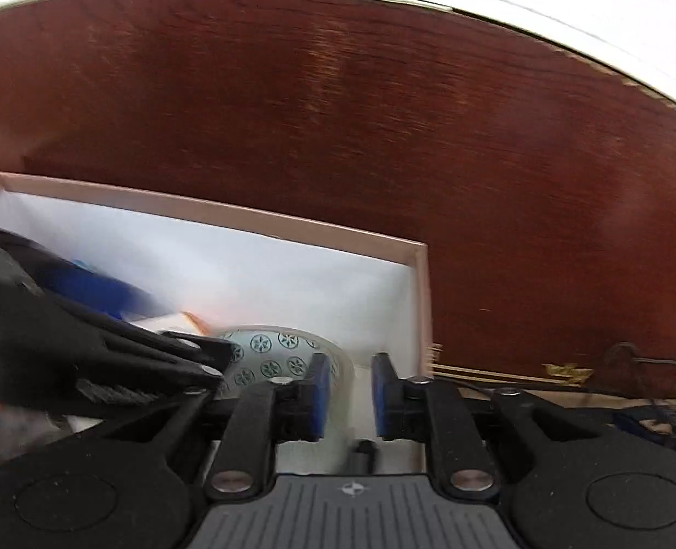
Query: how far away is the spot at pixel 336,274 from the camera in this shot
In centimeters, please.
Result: Roughly 23.2 cm
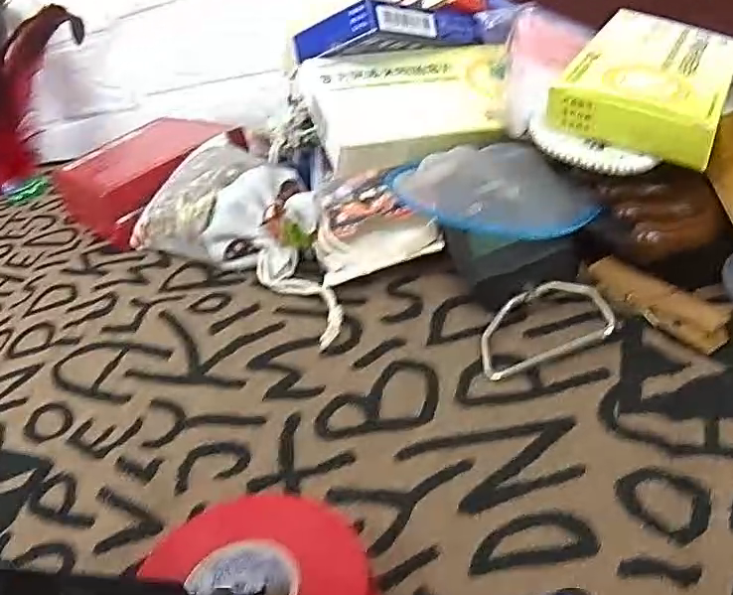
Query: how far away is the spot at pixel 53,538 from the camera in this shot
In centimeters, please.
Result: Roughly 24.6 cm
